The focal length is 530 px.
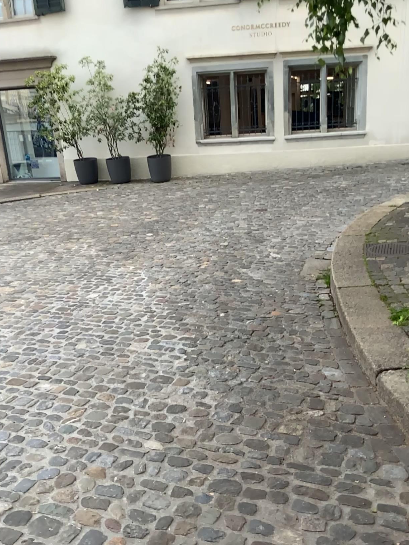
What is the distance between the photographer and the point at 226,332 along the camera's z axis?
12.1 feet

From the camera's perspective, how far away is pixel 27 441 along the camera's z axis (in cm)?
260

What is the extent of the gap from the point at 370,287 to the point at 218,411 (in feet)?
6.00

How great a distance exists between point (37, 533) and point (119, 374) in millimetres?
1270

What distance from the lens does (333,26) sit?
232 cm

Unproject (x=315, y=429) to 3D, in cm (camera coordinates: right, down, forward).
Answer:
(53, 74, 248)

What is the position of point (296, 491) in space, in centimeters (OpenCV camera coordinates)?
(36, 87, 208)

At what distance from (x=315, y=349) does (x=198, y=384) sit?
2.64 feet

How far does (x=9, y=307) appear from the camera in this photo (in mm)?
4602

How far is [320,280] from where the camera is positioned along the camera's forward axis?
185 inches

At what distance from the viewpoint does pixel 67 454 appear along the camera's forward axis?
8.10 feet

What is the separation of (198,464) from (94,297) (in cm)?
260

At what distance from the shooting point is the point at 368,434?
240 cm

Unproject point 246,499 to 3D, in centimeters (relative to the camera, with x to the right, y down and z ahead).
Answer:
(16, 89, 207)

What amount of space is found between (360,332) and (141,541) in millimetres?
1906

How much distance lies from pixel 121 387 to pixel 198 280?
1.96 m

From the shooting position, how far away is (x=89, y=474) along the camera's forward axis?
2.31 metres

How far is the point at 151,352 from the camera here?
3484 mm
